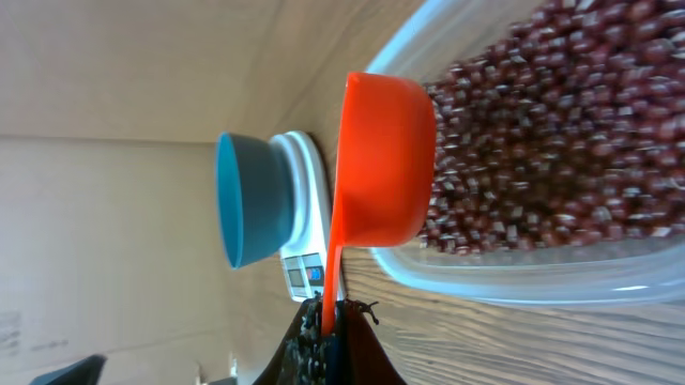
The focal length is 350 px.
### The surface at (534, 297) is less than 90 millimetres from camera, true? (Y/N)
N

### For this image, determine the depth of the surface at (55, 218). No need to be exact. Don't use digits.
nine hundred forty-three millimetres

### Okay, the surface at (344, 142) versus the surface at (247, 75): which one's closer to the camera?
the surface at (344, 142)

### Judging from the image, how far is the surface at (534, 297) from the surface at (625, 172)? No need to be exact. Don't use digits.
fifty-two millimetres

